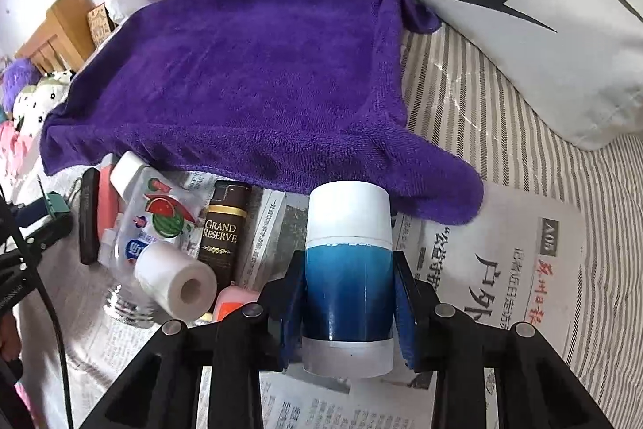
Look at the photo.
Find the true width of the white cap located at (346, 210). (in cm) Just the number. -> 3.3
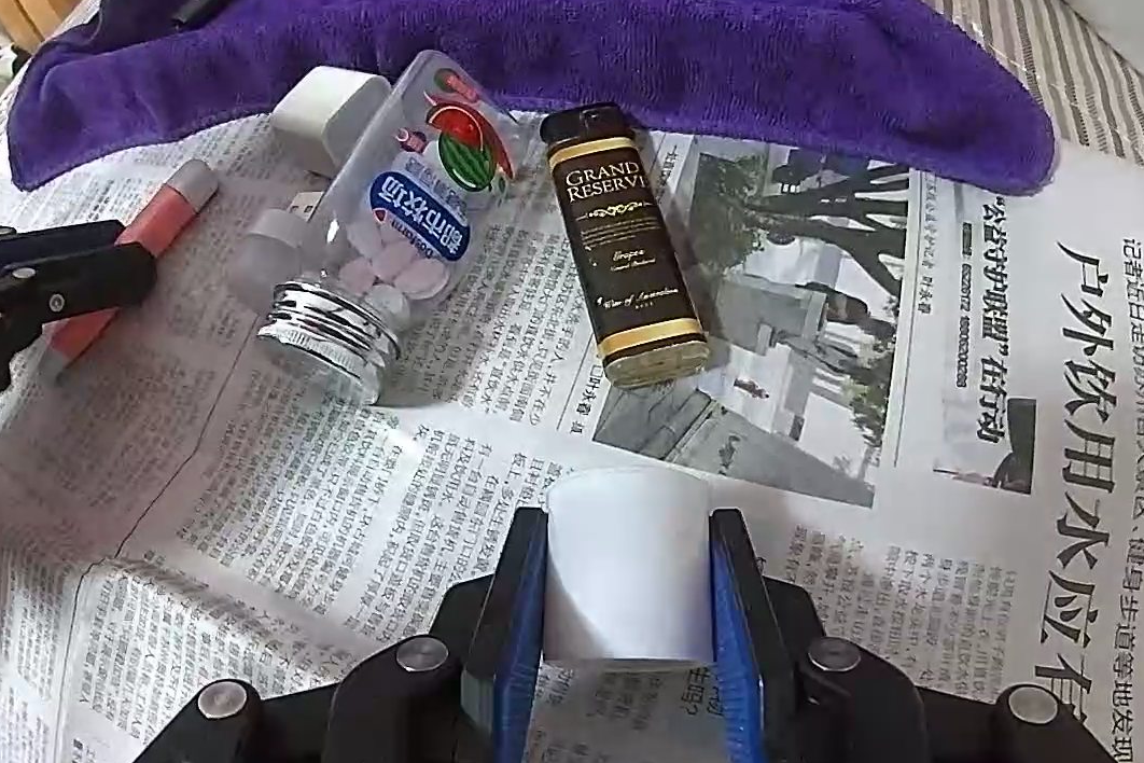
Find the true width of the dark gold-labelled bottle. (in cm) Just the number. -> 2.2
